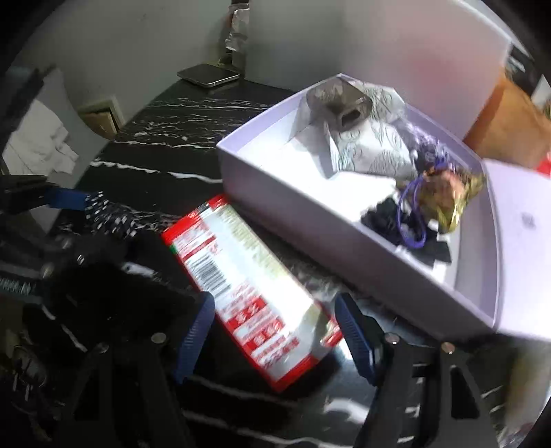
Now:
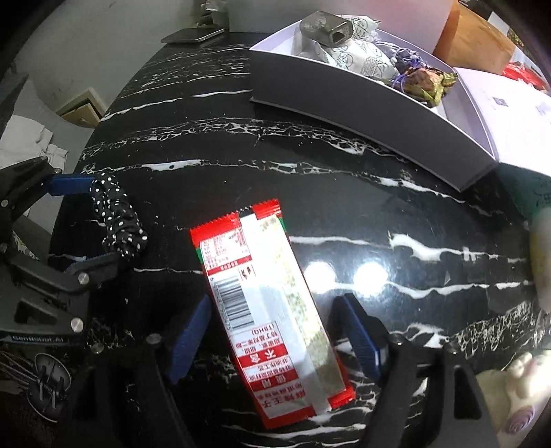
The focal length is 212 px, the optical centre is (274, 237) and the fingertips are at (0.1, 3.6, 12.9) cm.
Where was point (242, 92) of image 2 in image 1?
[219, 182]
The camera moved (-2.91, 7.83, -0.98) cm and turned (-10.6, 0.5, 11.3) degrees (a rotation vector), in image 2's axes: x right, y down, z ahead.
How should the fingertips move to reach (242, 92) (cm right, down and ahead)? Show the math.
Same point in image 1: (219, 182)
Lens distortion: too large to triangulate
Depth ≈ 17.7 cm
Right of the camera ≈ -3.2 cm
Down from the camera ≈ -14.9 cm
From the fingertips = (right, down, depth) - fingertips = (-3.2, -14.9, 17.7) - (0.1, 3.6, 12.9) = (-3.3, -18.5, 4.8) cm
Is that point where the fingertips would close? no
